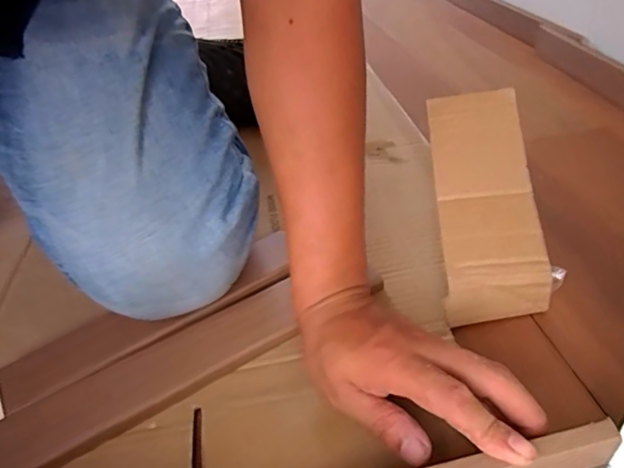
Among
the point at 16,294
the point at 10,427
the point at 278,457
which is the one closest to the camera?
the point at 278,457

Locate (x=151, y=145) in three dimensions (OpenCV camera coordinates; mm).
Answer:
(-107, -60, 338)

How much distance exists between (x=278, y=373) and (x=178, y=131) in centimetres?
18.9

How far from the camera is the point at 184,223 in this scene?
0.336 meters

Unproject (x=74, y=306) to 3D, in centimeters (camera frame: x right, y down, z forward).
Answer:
(-21.0, 6.3, 46.4)

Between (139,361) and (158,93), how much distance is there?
196 mm

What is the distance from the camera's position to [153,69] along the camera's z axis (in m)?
0.360

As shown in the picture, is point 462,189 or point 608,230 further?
point 608,230

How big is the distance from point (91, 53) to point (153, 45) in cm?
4.3

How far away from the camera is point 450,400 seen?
10.93 inches

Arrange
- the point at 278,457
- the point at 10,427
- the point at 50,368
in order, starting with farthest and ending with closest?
the point at 50,368 → the point at 10,427 → the point at 278,457

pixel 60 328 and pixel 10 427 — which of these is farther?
pixel 60 328

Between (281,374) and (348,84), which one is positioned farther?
(281,374)

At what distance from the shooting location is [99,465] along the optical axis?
338mm

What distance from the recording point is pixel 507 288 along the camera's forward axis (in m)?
0.390

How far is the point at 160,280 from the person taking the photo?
335 mm

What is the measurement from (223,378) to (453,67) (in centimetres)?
70.5

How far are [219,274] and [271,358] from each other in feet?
0.261

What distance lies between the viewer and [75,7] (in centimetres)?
35.2

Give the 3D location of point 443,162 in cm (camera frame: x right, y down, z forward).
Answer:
(11.7, -6.4, 43.7)

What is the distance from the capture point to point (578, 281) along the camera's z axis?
433 millimetres

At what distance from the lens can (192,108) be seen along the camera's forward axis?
1.195ft

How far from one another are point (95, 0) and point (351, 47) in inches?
7.39
